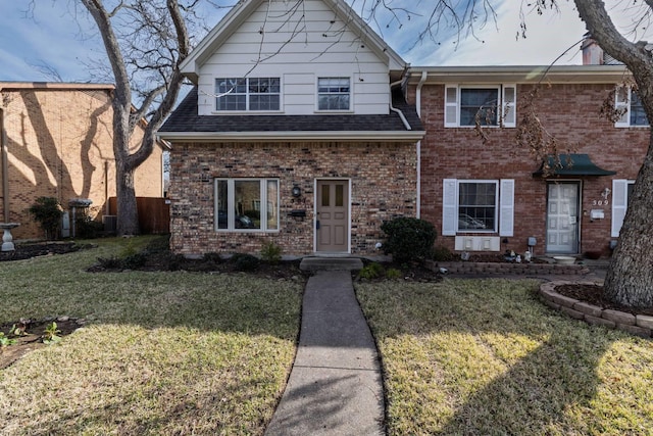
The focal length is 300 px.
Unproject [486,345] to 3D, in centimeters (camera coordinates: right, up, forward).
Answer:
(187, -149, 353)

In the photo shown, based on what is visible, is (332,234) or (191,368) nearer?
(191,368)

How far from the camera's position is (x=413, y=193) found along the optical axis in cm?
796

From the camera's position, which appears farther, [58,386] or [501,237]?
[501,237]

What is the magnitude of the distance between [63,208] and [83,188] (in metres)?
1.37

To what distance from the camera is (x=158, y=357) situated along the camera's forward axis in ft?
10.4

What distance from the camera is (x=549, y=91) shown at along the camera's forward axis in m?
8.46

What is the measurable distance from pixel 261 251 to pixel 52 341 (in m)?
4.54

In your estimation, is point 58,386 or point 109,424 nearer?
point 109,424

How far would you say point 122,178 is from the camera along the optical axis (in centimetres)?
1338

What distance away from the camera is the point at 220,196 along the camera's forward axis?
8273 millimetres

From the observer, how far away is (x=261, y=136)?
7.73 metres

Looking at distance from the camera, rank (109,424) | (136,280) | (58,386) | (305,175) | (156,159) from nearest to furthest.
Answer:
(109,424)
(58,386)
(136,280)
(305,175)
(156,159)

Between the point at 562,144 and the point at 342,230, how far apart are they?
661 centimetres

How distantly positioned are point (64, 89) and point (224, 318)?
1515 centimetres

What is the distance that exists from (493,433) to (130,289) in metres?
5.96

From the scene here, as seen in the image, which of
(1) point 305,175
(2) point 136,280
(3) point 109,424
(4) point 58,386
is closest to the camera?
(3) point 109,424

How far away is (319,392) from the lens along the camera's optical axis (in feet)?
8.73

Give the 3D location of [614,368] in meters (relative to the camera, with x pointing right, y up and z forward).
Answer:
(2.91, -1.52, 3.05)

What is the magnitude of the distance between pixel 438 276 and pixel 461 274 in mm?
786

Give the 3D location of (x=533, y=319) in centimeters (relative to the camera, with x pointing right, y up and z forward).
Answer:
(294, -144, 429)

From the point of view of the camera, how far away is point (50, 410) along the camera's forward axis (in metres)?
2.37

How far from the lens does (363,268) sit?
6.82 metres
